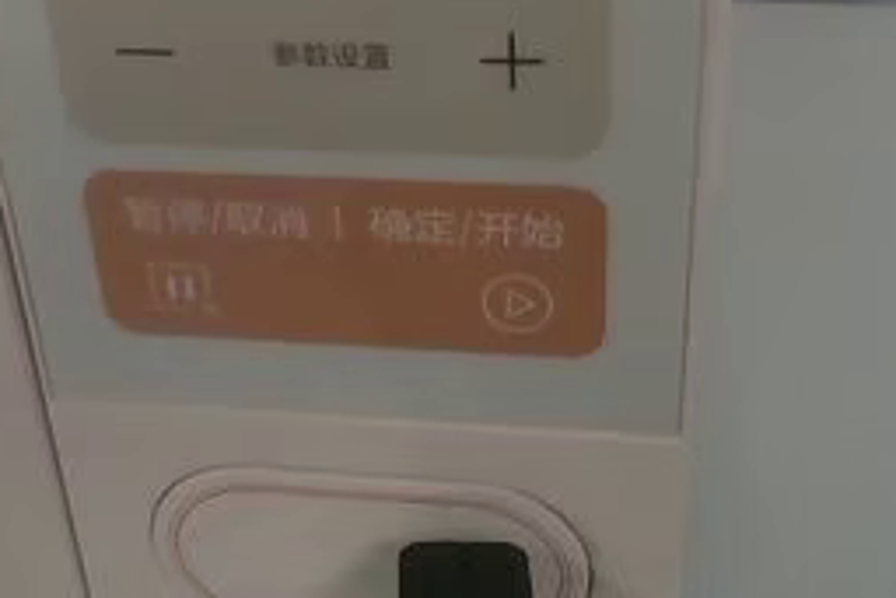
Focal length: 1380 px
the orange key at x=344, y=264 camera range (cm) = 15.5
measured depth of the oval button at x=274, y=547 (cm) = 17.9
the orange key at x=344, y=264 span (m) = 0.058
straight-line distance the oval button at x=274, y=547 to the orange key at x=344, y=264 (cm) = 4.8
